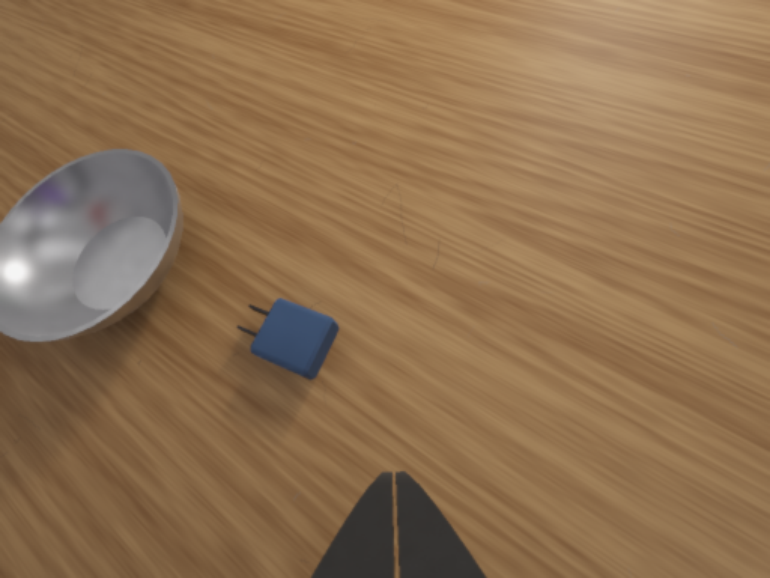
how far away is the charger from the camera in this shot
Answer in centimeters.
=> 21.1
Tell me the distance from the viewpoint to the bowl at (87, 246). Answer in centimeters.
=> 27.9
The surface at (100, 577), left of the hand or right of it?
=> left
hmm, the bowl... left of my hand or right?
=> left
